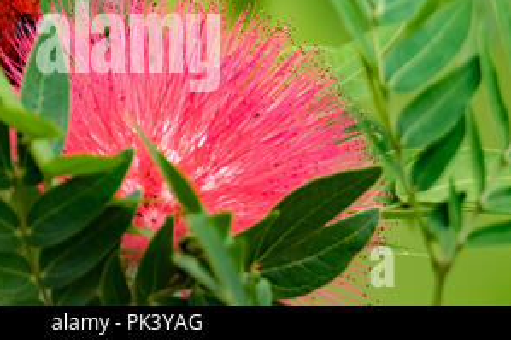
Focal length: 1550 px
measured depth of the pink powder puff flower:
29.9 cm
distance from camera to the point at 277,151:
30.4 cm
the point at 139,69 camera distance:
30.6 cm
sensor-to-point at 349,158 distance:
31.0 cm
